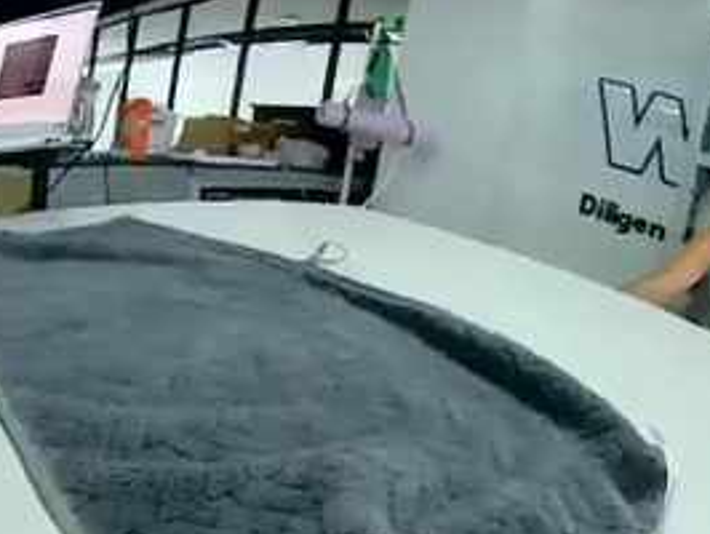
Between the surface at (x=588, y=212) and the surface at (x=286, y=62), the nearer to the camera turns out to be the surface at (x=588, y=212).
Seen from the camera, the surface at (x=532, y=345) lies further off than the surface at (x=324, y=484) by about 295 millimetres.
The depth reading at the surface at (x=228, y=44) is 4998 millimetres.
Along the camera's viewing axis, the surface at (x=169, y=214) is 940 millimetres out.
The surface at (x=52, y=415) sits 239 millimetres from the camera.
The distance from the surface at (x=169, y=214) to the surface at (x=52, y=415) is 739 millimetres.
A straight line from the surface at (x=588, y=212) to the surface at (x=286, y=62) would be 2789 millimetres long.
